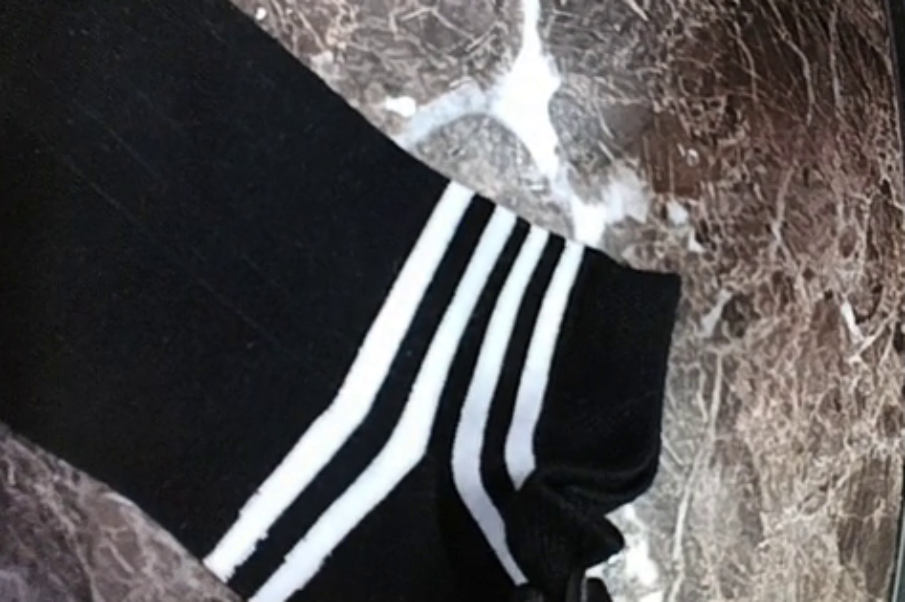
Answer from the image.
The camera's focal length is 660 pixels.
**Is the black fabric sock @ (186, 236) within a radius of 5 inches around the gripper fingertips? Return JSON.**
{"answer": true}

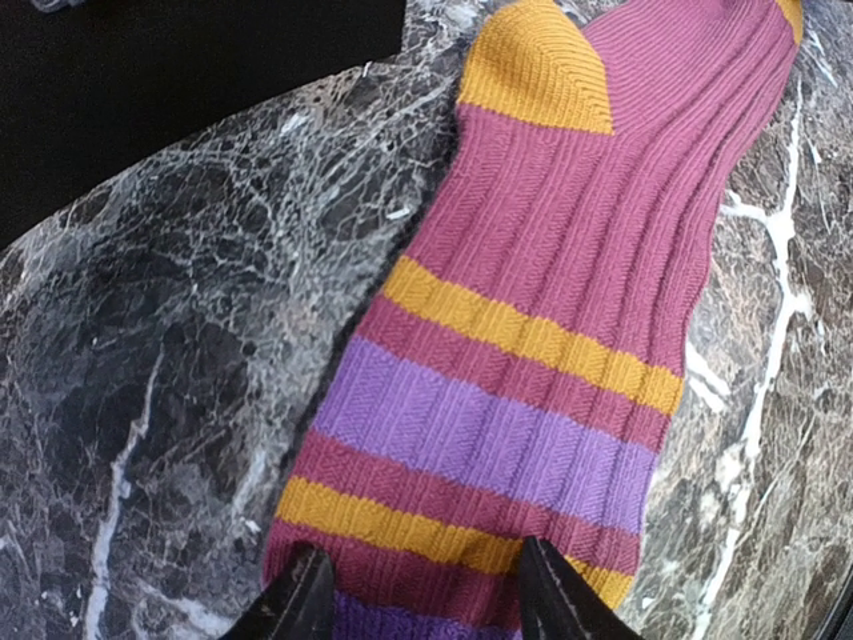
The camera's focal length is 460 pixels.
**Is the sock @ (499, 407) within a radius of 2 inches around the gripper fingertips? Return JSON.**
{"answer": true}

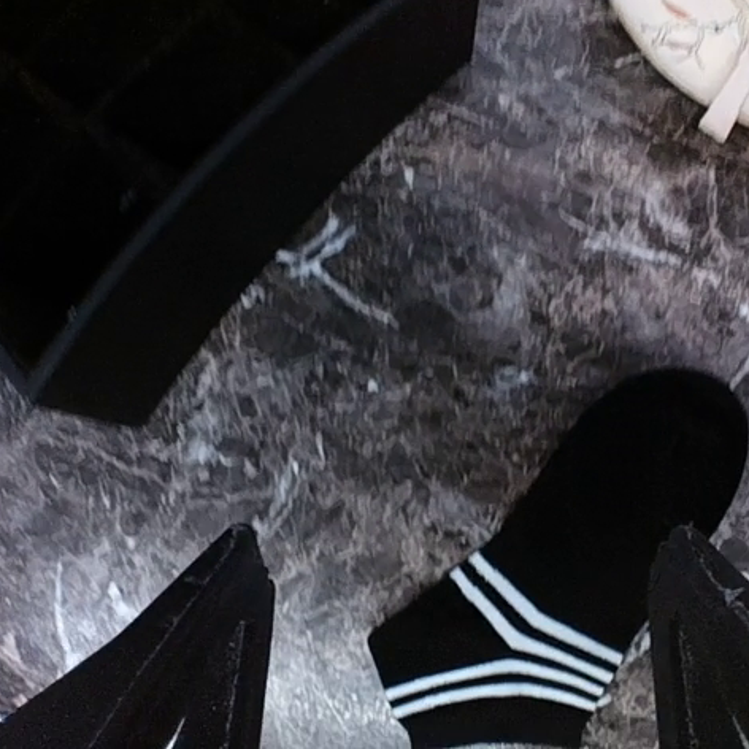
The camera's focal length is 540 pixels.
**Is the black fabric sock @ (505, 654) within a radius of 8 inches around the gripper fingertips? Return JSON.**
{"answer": true}

